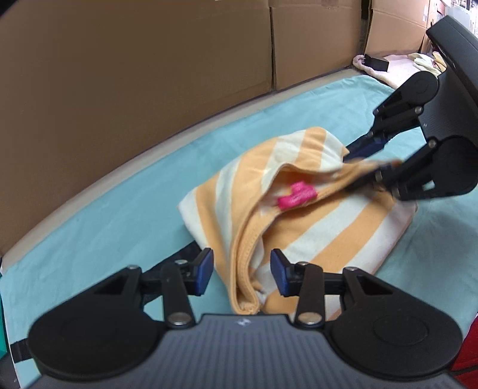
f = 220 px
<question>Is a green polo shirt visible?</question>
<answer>no</answer>
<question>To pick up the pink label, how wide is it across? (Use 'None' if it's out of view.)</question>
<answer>My estimate is 2.0 centimetres.</answer>
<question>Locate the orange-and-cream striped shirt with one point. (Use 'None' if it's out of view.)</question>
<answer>(x=314, y=215)</answer>
